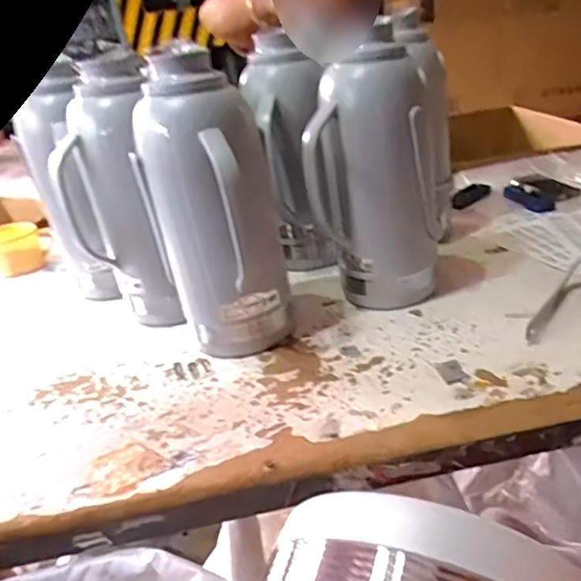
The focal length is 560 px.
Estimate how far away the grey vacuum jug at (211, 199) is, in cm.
73.4
